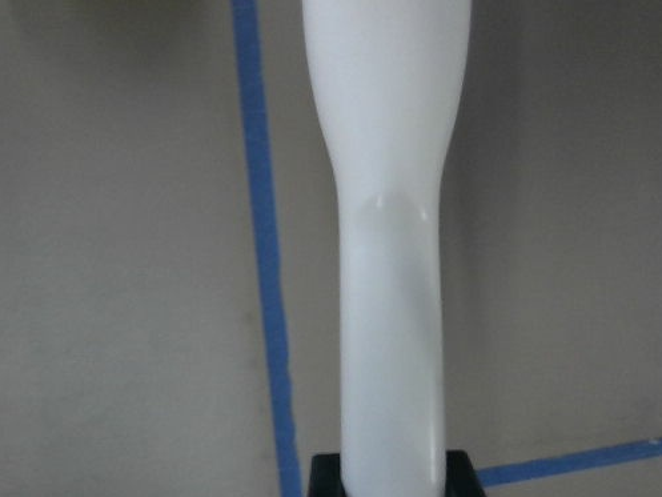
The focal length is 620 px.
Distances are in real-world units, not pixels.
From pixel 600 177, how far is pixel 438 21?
15.4 cm

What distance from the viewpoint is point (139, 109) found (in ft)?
0.778

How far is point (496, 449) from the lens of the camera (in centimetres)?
28.2

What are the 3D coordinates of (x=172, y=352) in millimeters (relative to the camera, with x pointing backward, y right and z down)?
(-254, -65, 43)

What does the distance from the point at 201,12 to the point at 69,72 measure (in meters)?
0.053

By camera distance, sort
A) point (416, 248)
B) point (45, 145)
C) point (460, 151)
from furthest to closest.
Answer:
point (460, 151) → point (45, 145) → point (416, 248)

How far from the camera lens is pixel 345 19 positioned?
0.147 m

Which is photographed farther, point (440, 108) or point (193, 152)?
point (193, 152)

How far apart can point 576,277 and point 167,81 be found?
0.627 ft

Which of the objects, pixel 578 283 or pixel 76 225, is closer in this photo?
pixel 76 225

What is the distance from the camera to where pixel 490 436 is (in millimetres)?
281

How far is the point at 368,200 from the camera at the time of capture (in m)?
0.149

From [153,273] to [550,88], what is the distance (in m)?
0.180

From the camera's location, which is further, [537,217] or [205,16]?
[537,217]

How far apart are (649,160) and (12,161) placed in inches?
10.28

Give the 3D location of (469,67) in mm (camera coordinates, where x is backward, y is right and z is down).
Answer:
(-252, 56, -73)

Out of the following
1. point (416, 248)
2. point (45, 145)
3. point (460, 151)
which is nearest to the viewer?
point (416, 248)

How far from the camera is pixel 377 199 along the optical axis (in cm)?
14.8

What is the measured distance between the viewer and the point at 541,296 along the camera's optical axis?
0.273 meters

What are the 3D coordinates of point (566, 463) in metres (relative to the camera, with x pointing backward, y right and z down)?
(-0.289, 0.112, 0.102)

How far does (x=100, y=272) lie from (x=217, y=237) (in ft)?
0.156

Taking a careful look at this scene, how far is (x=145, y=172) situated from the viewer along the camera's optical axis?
241mm

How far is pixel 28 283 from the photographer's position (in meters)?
0.242
